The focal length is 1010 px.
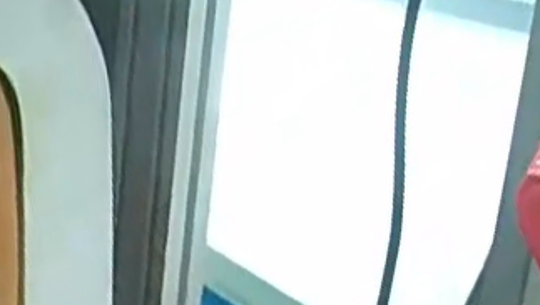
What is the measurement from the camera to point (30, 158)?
0.391 meters

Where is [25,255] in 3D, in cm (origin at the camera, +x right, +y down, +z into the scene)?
(-9.7, 4.1, 40.2)

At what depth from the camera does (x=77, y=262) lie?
41.6 centimetres

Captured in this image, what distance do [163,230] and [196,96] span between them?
7.7 cm

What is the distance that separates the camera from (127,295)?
1.920ft

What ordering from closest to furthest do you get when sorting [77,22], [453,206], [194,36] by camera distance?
[77,22]
[194,36]
[453,206]

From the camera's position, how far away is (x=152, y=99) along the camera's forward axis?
555mm

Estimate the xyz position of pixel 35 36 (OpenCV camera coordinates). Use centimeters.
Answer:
(-8.7, -4.3, 37.7)

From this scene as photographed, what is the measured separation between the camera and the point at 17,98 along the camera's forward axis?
14.94 inches

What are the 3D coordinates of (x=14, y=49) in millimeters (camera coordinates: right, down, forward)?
(-95, -38, 374)

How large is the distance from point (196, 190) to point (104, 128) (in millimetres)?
156

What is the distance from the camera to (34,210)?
0.397 m

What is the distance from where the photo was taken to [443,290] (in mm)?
806

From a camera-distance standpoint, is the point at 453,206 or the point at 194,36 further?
the point at 453,206

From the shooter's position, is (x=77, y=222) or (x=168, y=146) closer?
(x=77, y=222)

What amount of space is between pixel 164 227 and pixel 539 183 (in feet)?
0.661

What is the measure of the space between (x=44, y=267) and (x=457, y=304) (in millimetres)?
464

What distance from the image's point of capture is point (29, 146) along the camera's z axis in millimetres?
389

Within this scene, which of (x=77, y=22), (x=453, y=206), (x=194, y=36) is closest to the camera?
(x=77, y=22)

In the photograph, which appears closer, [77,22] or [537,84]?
[77,22]

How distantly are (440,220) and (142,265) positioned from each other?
0.288 metres

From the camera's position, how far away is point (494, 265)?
24.43 inches
